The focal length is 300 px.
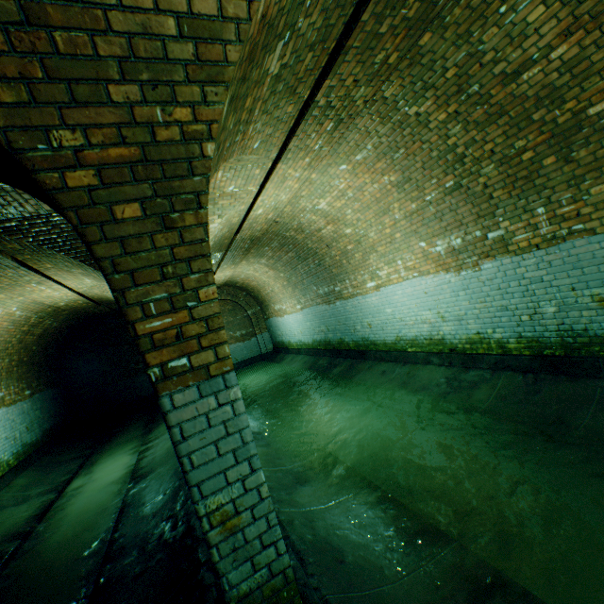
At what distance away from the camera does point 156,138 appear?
1.66 m

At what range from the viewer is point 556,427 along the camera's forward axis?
12.2 ft

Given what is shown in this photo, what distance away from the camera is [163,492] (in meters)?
5.11

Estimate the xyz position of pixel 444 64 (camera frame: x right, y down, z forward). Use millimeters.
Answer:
(1628, -2703, 3439)

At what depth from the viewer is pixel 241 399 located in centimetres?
192

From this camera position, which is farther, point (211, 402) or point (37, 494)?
point (37, 494)

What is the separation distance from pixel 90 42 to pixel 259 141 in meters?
2.62

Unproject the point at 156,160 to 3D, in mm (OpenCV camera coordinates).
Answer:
(-816, -790, 1690)

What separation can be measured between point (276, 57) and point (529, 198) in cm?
374

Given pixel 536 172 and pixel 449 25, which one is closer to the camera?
pixel 449 25

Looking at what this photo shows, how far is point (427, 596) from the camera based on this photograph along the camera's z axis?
2.26 meters

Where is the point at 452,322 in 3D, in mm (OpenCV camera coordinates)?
(2942, 397, 5902)

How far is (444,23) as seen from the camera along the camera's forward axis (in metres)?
3.01

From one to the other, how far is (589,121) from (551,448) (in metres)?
3.67

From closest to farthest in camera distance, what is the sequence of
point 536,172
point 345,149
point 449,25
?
point 449,25 → point 536,172 → point 345,149

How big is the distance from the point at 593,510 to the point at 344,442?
10.8ft

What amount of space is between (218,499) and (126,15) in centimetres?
257

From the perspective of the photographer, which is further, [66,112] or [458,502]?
[458,502]

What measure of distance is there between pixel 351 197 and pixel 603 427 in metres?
5.16

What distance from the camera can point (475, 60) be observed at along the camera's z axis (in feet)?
11.0

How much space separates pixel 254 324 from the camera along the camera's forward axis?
56.2 feet

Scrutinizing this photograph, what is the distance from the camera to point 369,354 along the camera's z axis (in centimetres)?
860

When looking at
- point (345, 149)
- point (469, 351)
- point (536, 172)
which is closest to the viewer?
point (536, 172)
